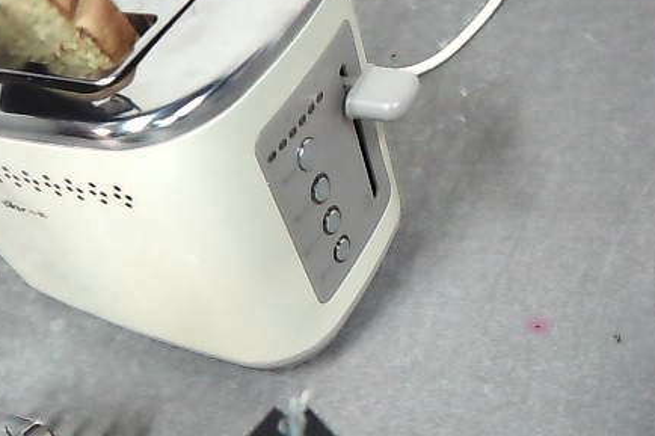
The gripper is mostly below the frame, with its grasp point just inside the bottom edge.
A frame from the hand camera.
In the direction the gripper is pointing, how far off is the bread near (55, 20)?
approximately 151 mm

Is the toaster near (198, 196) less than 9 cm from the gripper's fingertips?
nope

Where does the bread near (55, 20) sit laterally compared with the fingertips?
89 mm to the left

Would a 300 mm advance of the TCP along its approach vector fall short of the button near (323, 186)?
nope

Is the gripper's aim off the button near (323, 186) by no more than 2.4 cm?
yep

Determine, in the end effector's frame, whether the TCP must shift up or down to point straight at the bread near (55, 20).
up

